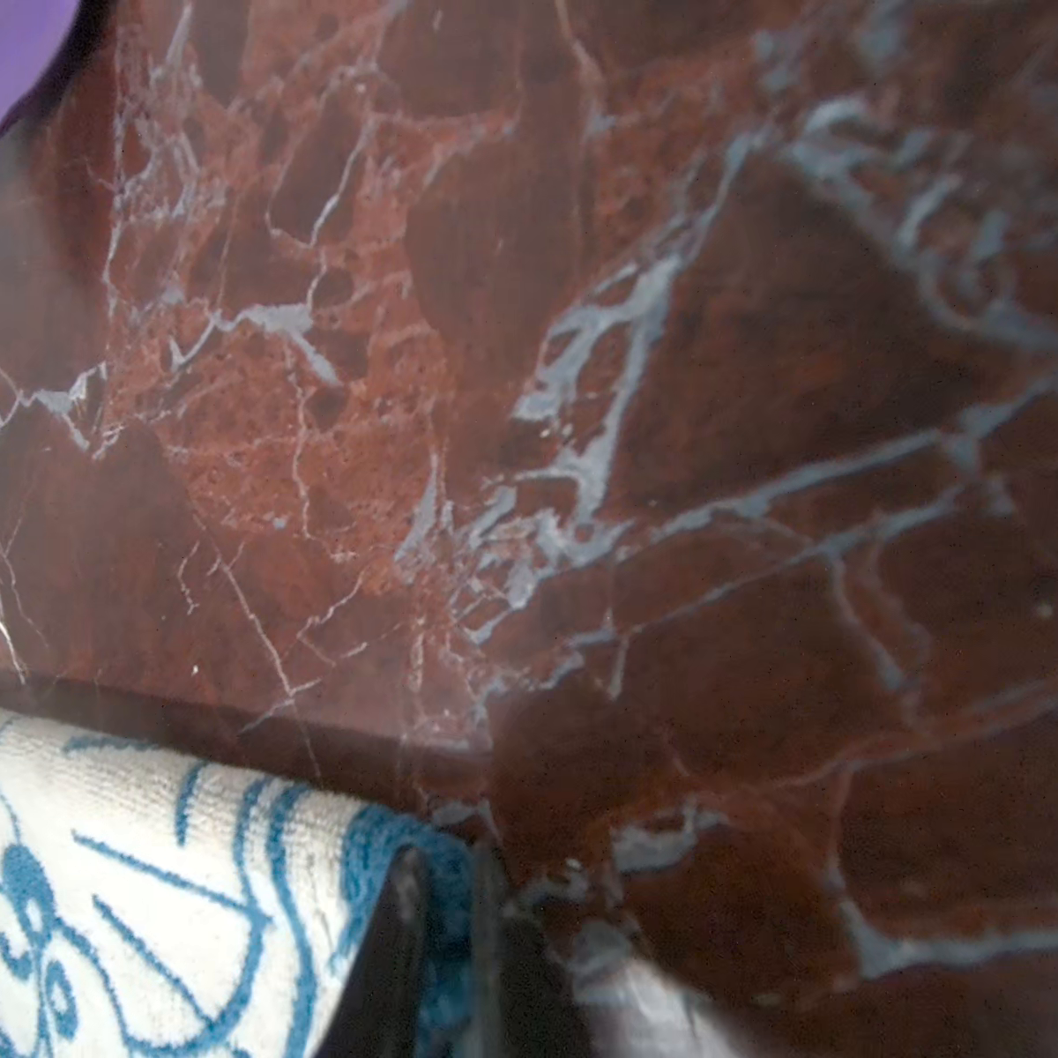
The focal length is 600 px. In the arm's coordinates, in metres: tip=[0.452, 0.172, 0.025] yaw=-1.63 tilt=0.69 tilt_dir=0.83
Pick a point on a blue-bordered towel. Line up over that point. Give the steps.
Blue-bordered towel: at (88, 894)
Where the gripper would land: (446, 862)
Error right in the picture ~ -0.110 m
Error up in the picture ~ -0.043 m
Picture right, in the arm's axes = (cos(yaw), sin(yaw)) = (cos(-1.63), sin(-1.63)) = (-0.059, -0.998)
Picture up, in the arm's axes = (-sin(yaw), cos(yaw)) = (0.998, -0.059)
Move = error right * picture right + error up * picture up = -0.110 * (-0.059, -0.998) + (-0.043) * (0.998, -0.059) = (-0.036, 0.112) m
New position = tip + move = (0.452, 0.172) + (-0.036, 0.112) = (0.416, 0.284) m
Distance to move = sqrt((-0.036)**2 + 0.112**2) = 0.118 m
Lined up before moving (within 0.02 m)? 0.118 >= 0.02, so no
